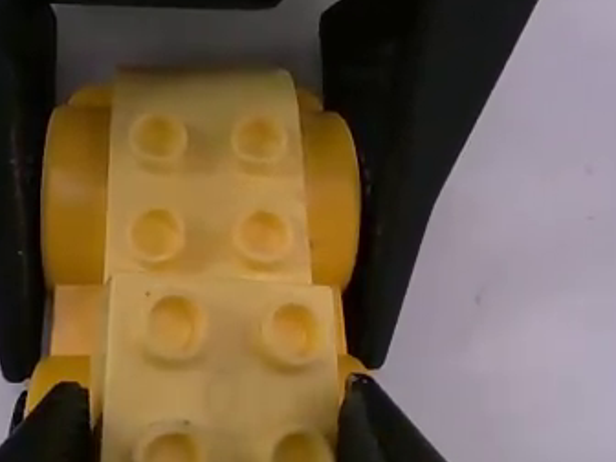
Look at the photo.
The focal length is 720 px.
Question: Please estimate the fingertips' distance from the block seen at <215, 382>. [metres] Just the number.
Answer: 0.007

